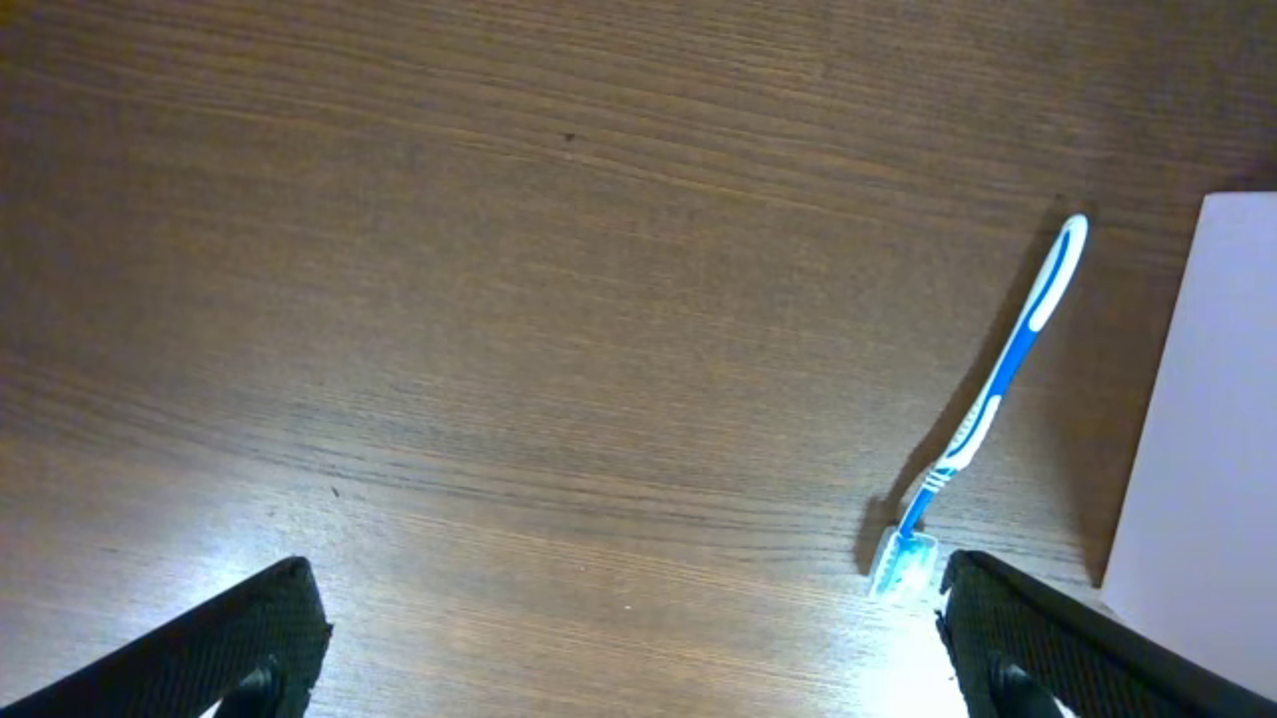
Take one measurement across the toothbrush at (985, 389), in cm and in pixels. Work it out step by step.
Physical size ≈ 18.3 cm
Opposite edges: (888, 597), (1062, 226)
Size in the image = sqrt((1062 - 888)^2 + (597 - 226)^2) = 410 px
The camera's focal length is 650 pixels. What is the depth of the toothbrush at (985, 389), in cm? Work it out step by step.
Depth = focal length * physical size / size in the image = 650 * 18.3 / 410 = 29.0 cm
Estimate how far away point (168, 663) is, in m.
0.07
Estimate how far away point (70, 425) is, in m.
0.32
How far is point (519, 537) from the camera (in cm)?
32.0
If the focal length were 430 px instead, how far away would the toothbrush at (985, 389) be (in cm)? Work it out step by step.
Depth = focal length * physical size / size in the image = 430 * 18.3 / 410 = 19.2 cm
